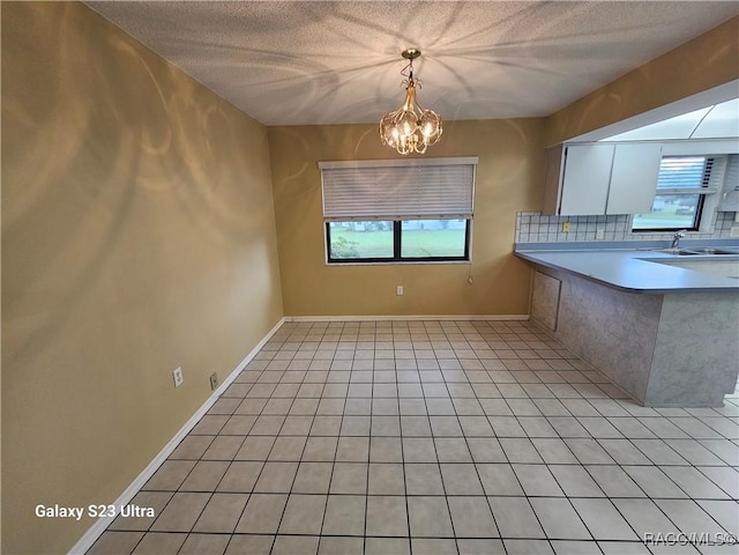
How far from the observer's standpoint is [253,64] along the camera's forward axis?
1929 millimetres

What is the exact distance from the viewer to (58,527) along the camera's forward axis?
1231 millimetres

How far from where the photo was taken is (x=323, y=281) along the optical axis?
3816 mm

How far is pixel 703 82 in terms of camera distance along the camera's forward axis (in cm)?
166

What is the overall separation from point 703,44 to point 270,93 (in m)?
2.72

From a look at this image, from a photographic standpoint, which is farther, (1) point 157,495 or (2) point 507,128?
(2) point 507,128

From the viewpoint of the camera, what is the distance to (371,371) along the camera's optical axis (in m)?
2.73

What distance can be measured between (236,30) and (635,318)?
122 inches

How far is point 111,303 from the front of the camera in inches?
58.0

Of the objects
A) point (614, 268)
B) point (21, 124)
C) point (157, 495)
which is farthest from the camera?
point (614, 268)

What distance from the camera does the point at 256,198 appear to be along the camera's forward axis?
316 centimetres

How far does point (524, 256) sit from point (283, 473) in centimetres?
312

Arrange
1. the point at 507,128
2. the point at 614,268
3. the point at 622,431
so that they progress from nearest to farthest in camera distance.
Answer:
the point at 622,431 → the point at 614,268 → the point at 507,128

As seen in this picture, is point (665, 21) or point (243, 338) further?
point (243, 338)

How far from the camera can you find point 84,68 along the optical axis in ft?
4.41

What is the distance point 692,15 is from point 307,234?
328 cm

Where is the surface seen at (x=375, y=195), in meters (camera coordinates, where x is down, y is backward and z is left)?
(-0.94, -3.52, -0.07)

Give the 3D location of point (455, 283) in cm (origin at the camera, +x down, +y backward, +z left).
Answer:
(8, -376, -106)

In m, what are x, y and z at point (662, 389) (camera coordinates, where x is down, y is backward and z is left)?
(0.78, -2.14, -2.06)

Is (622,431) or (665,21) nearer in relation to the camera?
(665,21)

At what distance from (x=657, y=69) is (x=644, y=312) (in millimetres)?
1572

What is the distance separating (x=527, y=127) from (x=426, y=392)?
299cm

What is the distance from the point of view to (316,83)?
7.39 feet
